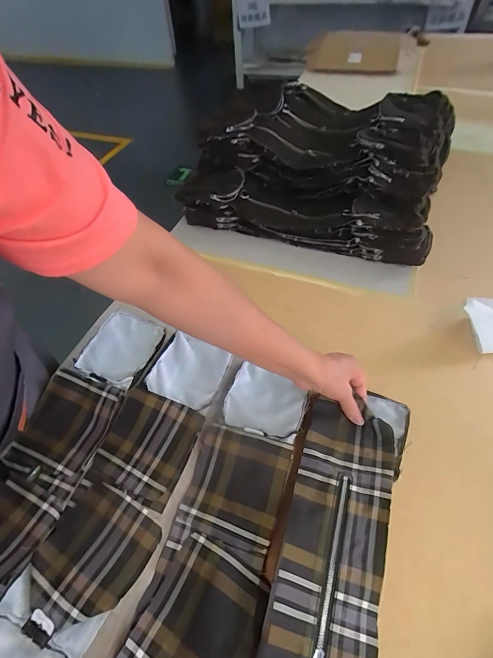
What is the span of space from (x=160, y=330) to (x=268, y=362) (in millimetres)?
243

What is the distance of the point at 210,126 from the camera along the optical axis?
2.703 ft

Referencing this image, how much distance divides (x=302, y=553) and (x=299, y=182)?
720mm

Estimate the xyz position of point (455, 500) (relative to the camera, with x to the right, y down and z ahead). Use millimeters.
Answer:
(257, 212, 424)

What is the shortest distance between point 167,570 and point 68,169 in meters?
0.418

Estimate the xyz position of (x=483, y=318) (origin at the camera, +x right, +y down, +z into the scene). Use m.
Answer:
(0.374, -0.017, 0.542)

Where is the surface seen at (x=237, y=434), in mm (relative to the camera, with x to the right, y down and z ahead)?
(-12, 143, 465)

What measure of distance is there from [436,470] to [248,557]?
258 millimetres

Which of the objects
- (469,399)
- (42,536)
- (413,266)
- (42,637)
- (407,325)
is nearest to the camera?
(42,637)

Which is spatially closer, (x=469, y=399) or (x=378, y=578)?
(x=378, y=578)

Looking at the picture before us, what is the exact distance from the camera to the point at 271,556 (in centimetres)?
39.8

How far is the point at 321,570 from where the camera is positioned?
377 millimetres

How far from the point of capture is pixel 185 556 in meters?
0.400

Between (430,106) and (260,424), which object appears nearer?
(260,424)

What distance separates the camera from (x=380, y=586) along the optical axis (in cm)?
37.3

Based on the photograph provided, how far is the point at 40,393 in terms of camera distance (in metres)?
0.522

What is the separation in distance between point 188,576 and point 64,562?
0.142 meters

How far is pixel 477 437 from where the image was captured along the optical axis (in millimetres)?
466

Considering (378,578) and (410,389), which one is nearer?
(378,578)

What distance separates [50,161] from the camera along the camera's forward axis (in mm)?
220

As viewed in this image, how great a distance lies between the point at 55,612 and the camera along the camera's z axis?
35.7 centimetres

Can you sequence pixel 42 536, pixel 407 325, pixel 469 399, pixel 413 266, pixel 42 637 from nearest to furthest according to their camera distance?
pixel 42 637 < pixel 42 536 < pixel 469 399 < pixel 407 325 < pixel 413 266

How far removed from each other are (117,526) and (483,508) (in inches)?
17.49
